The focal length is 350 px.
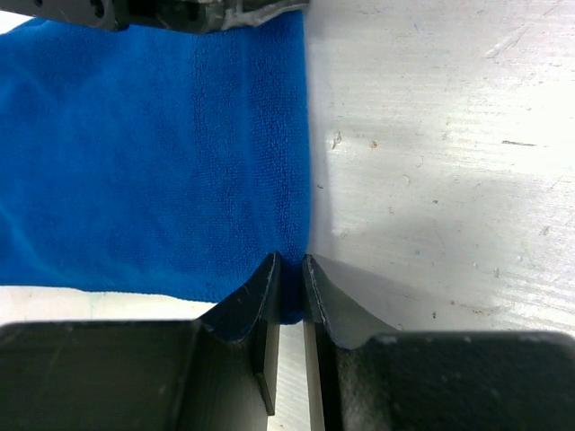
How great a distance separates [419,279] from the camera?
13.3 cm

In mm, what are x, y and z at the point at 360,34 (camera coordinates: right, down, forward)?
(25, -72, 134)

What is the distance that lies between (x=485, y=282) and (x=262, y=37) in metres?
0.13

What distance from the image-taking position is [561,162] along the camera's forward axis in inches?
4.33

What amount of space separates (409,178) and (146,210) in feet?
0.43

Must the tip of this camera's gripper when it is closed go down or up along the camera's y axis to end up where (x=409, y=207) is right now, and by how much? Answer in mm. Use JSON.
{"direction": "up", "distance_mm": 23}

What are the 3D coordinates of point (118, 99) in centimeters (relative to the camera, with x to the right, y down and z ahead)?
(-9.3, -6.5, 18.5)

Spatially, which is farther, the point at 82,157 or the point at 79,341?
the point at 82,157

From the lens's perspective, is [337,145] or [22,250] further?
[22,250]

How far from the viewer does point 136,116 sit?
0.18 m

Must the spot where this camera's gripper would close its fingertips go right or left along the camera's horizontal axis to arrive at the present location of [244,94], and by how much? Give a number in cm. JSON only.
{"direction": "left", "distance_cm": 2.0}

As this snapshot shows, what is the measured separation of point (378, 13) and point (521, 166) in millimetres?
75

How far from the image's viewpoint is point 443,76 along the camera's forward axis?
4.84 inches

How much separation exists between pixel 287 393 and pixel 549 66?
16.2cm

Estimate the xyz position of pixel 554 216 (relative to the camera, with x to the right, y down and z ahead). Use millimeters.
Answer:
(83, -1, 112)

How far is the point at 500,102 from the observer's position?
11.6cm

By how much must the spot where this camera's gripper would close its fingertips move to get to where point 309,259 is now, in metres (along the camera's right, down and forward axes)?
(0.007, -0.003, -0.013)

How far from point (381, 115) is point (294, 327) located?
0.10 m

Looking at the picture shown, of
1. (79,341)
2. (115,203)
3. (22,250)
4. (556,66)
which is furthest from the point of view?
(22,250)

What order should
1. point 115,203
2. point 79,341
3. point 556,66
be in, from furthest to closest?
point 115,203
point 556,66
point 79,341

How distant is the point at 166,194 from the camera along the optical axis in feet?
0.58

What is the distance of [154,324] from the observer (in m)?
0.03

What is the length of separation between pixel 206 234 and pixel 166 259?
0.094ft

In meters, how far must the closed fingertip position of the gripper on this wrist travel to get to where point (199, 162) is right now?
0.07

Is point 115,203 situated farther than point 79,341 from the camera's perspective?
Yes

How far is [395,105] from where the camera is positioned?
131mm

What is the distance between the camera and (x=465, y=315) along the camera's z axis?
0.415 feet
